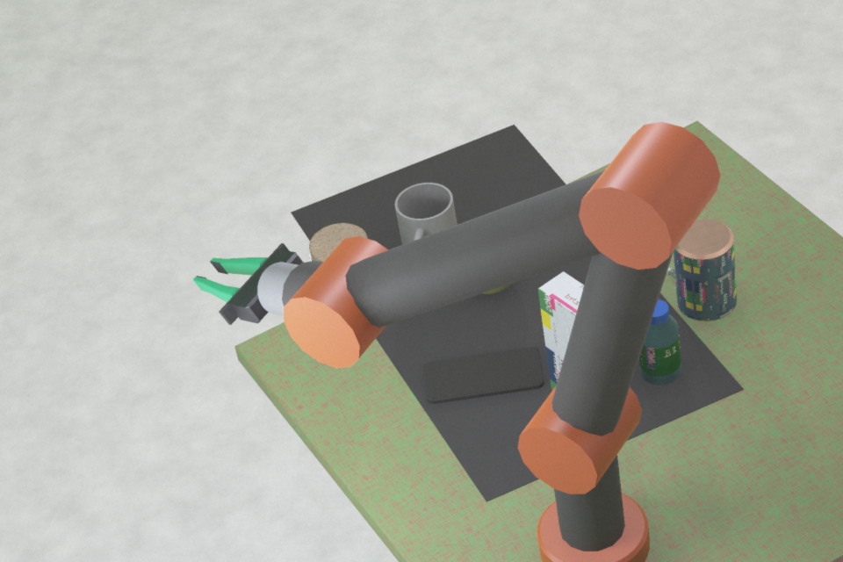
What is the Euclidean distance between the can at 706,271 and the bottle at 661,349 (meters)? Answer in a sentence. The direct distance between the can at 706,271 and the bottle at 661,349 works out to 0.12 metres.
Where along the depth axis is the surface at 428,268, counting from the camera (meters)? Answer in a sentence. Along the camera's viewing axis, the surface at 428,268 is 2.07 metres out.
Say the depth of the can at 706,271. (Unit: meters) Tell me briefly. The can at 706,271 is at a depth of 2.53 metres.
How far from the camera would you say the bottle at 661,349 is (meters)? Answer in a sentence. The distance between the lens and the bottle at 661,349 is 2.48 metres.
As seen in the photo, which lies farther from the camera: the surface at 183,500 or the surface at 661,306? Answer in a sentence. Of the surface at 183,500 and the surface at 661,306, the camera is farther from the surface at 183,500.
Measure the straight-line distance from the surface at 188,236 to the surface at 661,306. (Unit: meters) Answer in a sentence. The actual distance between the surface at 188,236 and the surface at 661,306 is close to 1.72 metres.
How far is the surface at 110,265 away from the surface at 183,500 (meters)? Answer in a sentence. A straight line from the surface at 110,265 to the surface at 183,500 would be 0.65 metres long.
